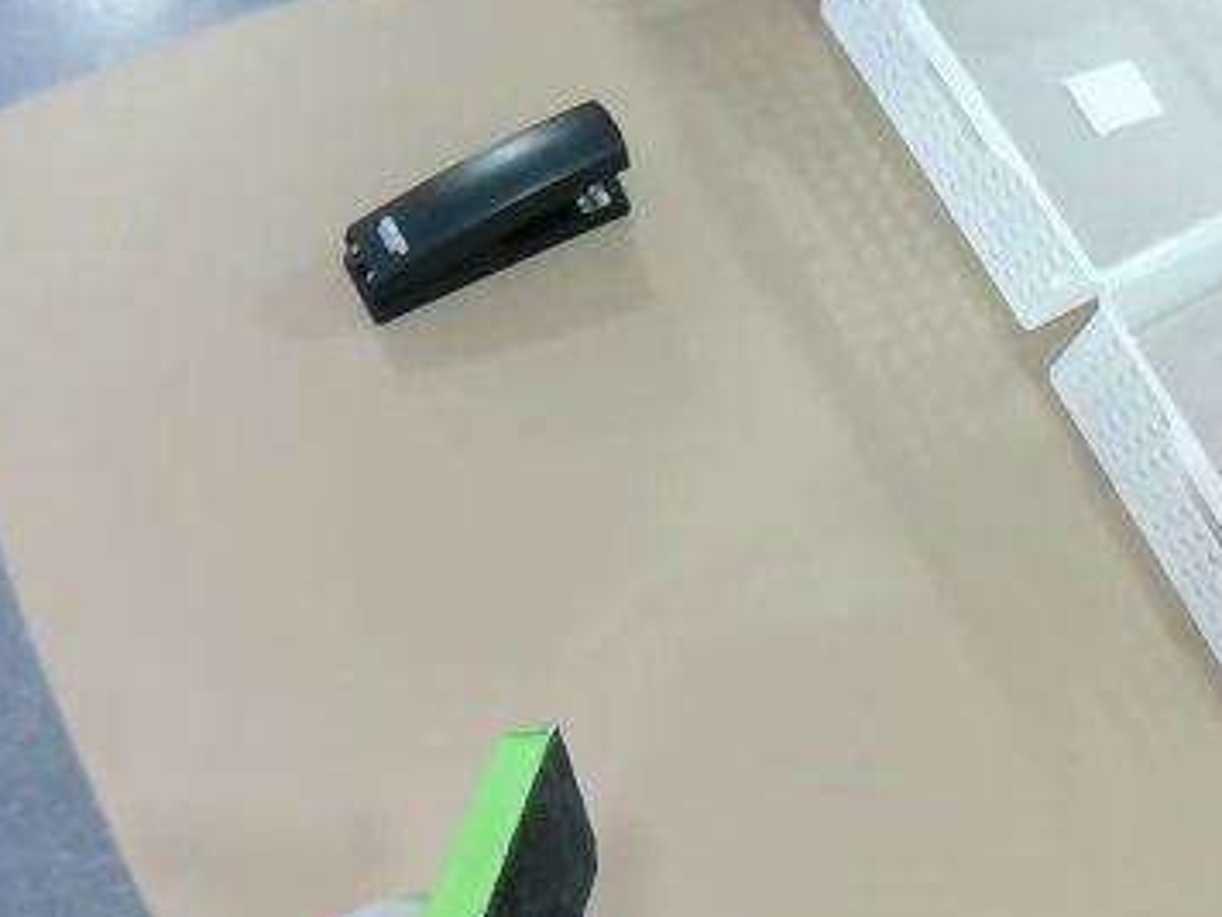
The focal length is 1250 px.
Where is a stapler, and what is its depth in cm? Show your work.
Location: (496, 211)
Edge pixels: (348, 273), (627, 148)
Size in the image = sqrt((627 - 348)^2 + (273 - 148)^2) = 306 px
Physical size: about 11.9 cm
Distance from the camera = focal length * physical size / size in the image = 1250 * 11.9 / 306 = 48.6 cm
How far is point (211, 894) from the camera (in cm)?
37.8
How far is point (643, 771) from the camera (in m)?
0.44
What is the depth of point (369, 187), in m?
0.50
